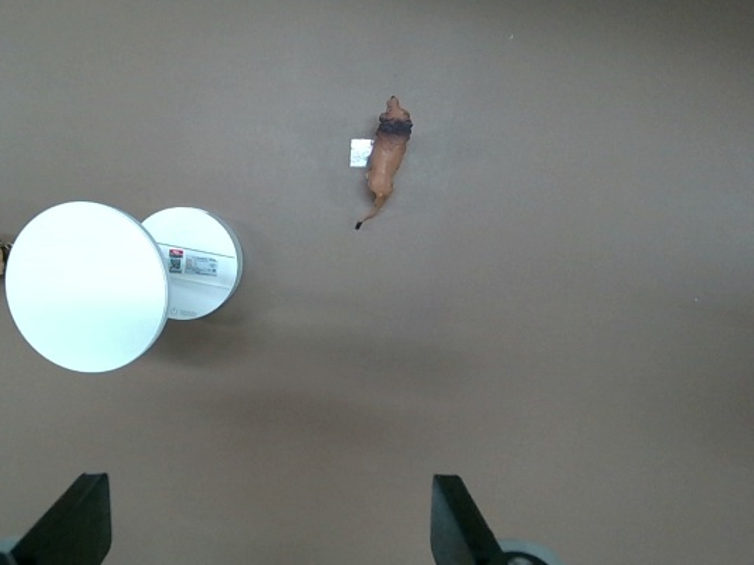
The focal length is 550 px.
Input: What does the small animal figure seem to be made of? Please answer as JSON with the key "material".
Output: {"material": "plastic"}
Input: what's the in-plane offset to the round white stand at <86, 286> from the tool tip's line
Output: 13.9 cm left; 4.0 cm up
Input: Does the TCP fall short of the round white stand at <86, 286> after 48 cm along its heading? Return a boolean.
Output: false
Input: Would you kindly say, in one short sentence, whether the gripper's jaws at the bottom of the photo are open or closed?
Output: The gripper's jaws are open.
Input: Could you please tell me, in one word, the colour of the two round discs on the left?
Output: White
